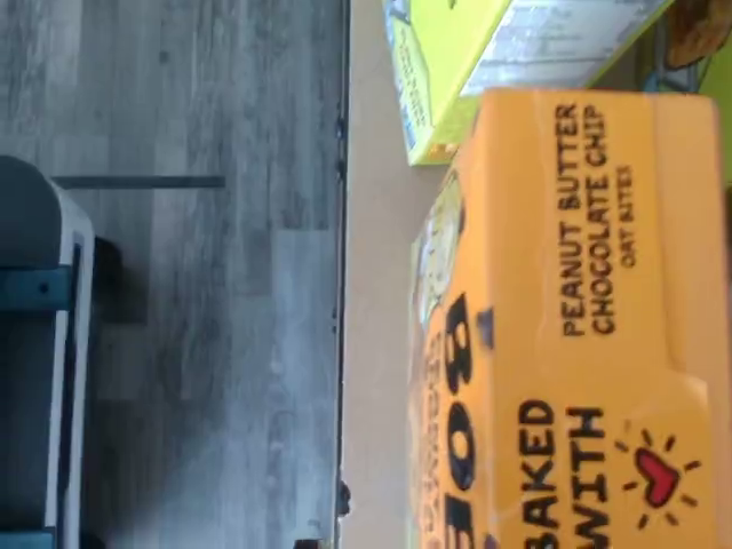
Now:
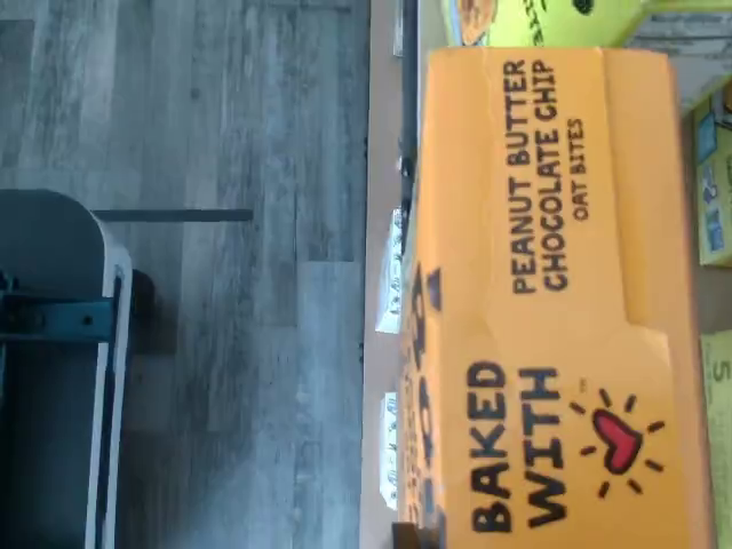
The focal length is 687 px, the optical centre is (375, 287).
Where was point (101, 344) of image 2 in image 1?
[59, 312]
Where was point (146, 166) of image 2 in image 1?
[115, 131]
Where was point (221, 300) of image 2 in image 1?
[192, 268]
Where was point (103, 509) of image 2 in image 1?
[66, 478]
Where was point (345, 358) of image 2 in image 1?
[319, 327]
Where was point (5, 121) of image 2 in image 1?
out of view
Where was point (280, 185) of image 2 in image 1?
[252, 152]
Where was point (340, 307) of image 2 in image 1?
[314, 275]
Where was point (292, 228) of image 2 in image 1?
[264, 195]
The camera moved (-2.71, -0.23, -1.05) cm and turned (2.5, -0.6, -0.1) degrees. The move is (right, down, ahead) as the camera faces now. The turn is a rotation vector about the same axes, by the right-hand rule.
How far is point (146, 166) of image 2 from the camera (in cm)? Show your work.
In image 1: (115, 131)
Lens distortion: small
With the camera's turn undone = (115, 131) rotated by (-2.5, 0.6, 0.1) degrees = (126, 162)
Disparity in x = 126 - 146 = -20 px
Pixels from centre = 126 - 375 = -249 px
Depth = (focal length * move right - pixels from centre * move ahead) / disparity = (687 * (-2.71) - (-249) * (-1.05)) / (-20) = (-1861.77 - 261.45) / (-20) = -2123.22 / (-20) = 106.2 cm
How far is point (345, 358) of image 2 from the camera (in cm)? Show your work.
In image 1: (319, 327)
Lens distortion: small
With the camera's turn undone = (319, 327) rotated by (-2.5, 0.6, 0.1) degrees = (326, 357)
Disparity in x = 326 - 345 = -19 px
Pixels from centre = 326 - 375 = -49 px
Depth = (focal length * move right - pixels from centre * move ahead) / disparity = (687 * (-2.71) - (-49) * (-1.05)) / (-19) = (-1861.77 - 51.45) / (-19) = -1913.22 / (-19) = 100.7 cm
